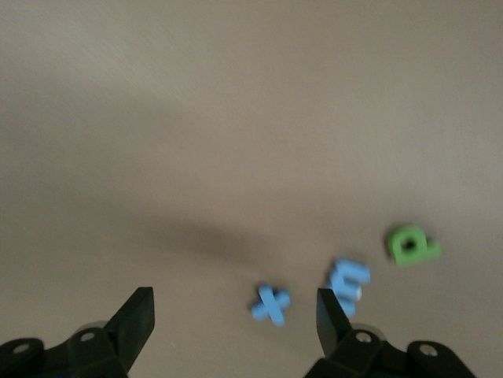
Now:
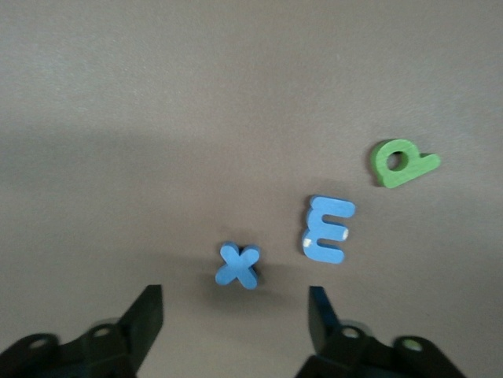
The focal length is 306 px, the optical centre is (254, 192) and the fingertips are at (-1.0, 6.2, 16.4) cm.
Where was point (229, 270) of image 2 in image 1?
[264, 308]
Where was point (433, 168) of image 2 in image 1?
[434, 254]
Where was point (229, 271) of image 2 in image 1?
[264, 309]
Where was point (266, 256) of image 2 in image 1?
[295, 302]
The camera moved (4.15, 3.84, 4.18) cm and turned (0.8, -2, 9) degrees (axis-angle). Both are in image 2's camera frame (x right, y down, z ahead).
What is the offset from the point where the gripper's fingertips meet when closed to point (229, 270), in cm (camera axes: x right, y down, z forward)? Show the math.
In image 1: (264, 308)
Lens distortion: small
Without the rotation = (264, 308) rotated by (-0.8, 2, -9) degrees = (293, 309)
Parallax in x = 293 - 229 = 64 px
Pixels from centre = 293 - 254 = 39 px
Depth = (focal length * move right - pixels from centre * move ahead) / parallax = (306 * 4.15 - 39 * 4.18) / 64 = (1269.9 - 163.02) / 64 = 1106.88 / 64 = 17.3 cm
Right of the camera = (x - centre x) * depth / focal length = (229 - 254) * 17.3 / 306 = -1.4 cm
Down from the camera = (y - centre y) * depth / focal length = (270 - 192) * 17.3 / 306 = 4.4 cm
Offset = (right, down, depth) - fingertips = (-1.4, 4.4, 17.3) - (-1.0, 6.2, 16.4) = (-0.4, -1.8, 0.9) cm
Is that point where the fingertips would close? maybe
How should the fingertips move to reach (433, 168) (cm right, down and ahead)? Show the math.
In image 1: (434, 254)
Lens distortion: small
Without the rotation = (434, 254) rotated by (-0.8, 2, -9) degrees = (457, 229)
Parallax in y = 229 - 168 = 61 px
Pixels from centre = 229 - 192 = 37 px
Depth = (focal length * move down - pixels from centre * move ahead) / parallax = (306 * 3.84 - 37 * 4.18) / 61 = (1175.04 - 154.66) / 61 = 1020.38 / 61 = 16.7 cm
Right of the camera = (x - centre x) * depth / focal length = (433 - 254) * 16.7 / 306 = 9.8 cm
Down from the camera = (y - centre y) * depth / focal length = (168 - 192) * 16.7 / 306 = -1.3 cm
Offset = (right, down, depth) - fingertips = (9.8, -1.3, 16.7) - (-1.0, 6.2, 16.4) = (10.8, -7.5, 0.3) cm
Is that point where the fingertips would close? no
